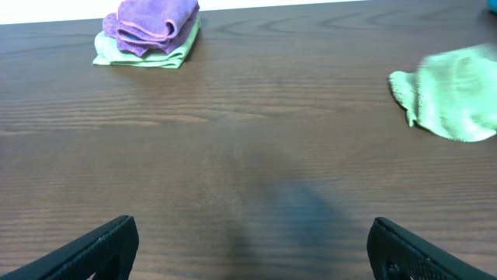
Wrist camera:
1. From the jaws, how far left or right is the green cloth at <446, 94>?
Right by 24.6 centimetres.
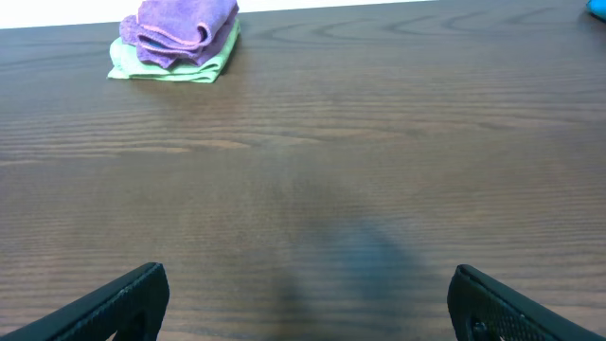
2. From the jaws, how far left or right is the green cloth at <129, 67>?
Left by 22.9 centimetres.
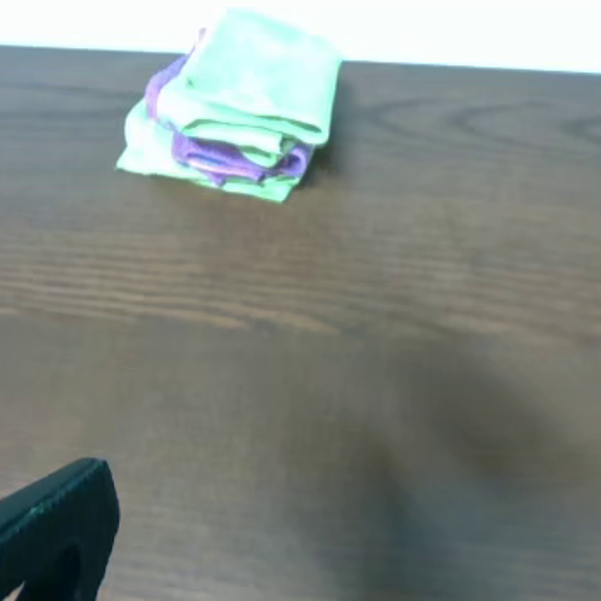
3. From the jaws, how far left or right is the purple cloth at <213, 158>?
Left by 11.9 centimetres.
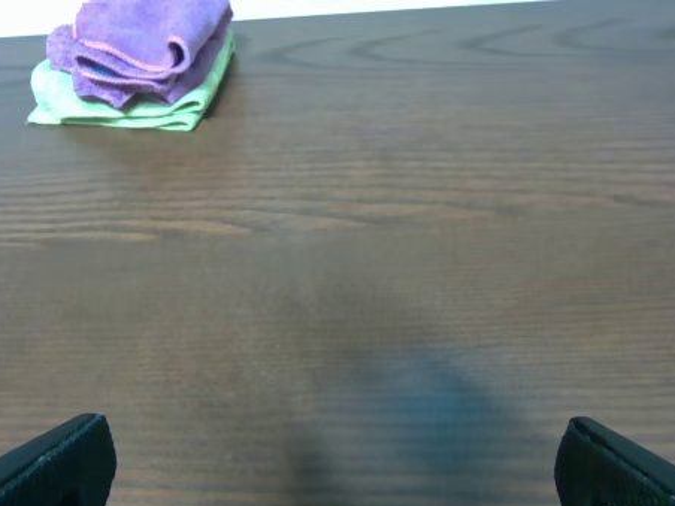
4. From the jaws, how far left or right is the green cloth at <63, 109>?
Left by 22.1 centimetres.
